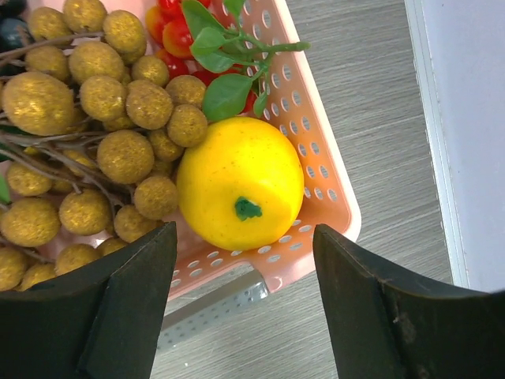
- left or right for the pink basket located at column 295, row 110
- right
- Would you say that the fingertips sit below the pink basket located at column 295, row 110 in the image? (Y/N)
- Y
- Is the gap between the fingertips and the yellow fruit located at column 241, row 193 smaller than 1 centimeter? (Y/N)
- N
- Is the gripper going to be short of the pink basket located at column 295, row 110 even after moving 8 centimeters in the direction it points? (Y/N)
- N
